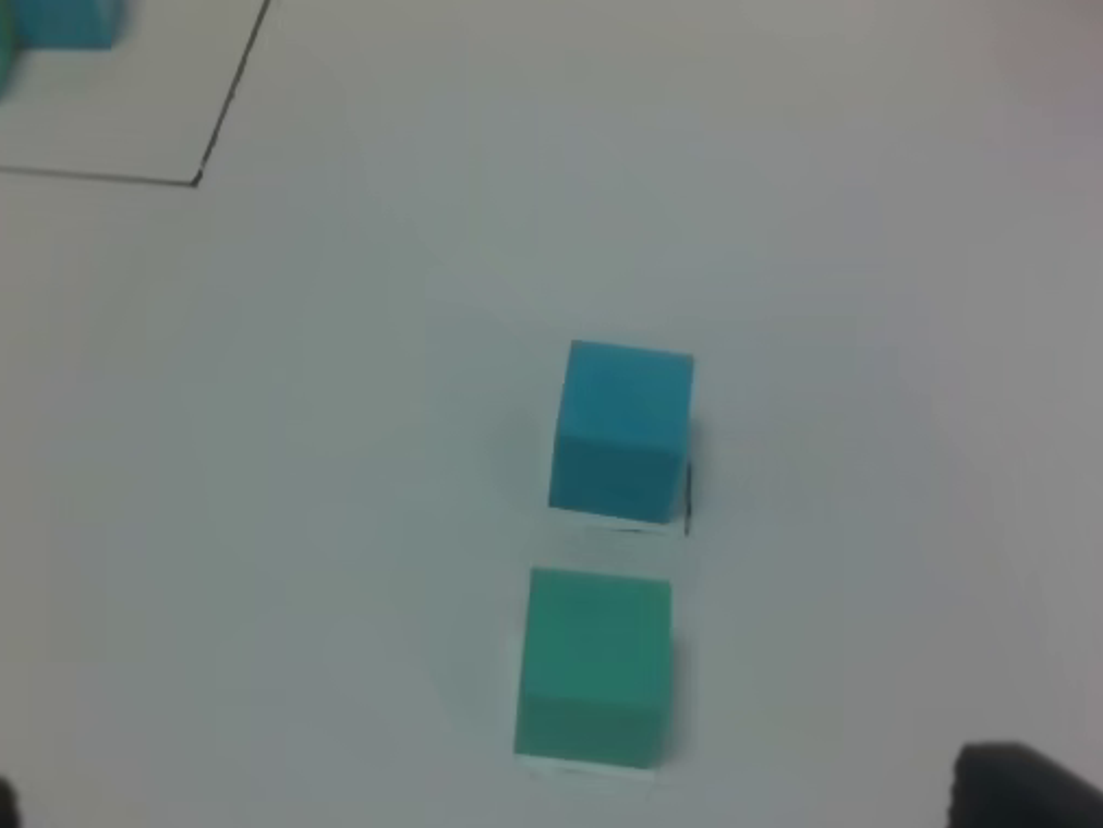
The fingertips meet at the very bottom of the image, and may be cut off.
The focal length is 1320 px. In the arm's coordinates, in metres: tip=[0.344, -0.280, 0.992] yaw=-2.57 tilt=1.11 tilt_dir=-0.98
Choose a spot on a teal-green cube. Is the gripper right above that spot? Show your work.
Teal-green cube: pixel (598, 667)
Going straight down, the gripper lands: below the image
Gap right in the image ≈ 0.043 m
Gap up in the image ≈ 0.142 m
Image right, in the arm's axes = (cos(yaw), sin(yaw)) = (cos(-2.57), sin(-2.57)) = (-0.841, -0.541)
Image up, in the arm's axes = (-sin(yaw), cos(yaw)) = (0.541, -0.841)
Move = gap right × image right + gap up × image up = 0.043 × (-0.841, -0.541) + 0.142 × (0.541, -0.841) = (0.041, -0.143) m
Goal = tip + move = (0.344, -0.280) + (0.041, -0.143) = (0.385, -0.423) m
Distance to move = √(0.041² + (-0.143)²) = 0.149 m
Lined up (within 0.02 m)? 0.149 ≥ 0.02, so no
